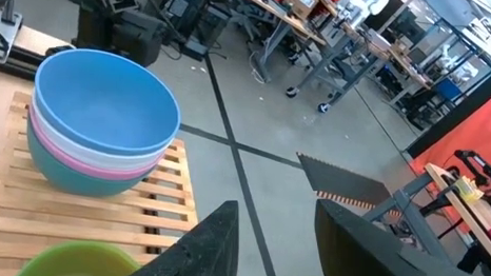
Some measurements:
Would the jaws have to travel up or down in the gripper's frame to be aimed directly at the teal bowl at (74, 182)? Down
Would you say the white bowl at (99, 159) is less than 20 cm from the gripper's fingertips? No
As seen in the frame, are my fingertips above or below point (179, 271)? Above
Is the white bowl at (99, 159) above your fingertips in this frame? Yes
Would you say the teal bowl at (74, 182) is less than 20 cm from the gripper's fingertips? No
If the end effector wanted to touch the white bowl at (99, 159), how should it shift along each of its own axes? 14.8 cm to the left, then 6.2 cm down, then 20.6 cm forward
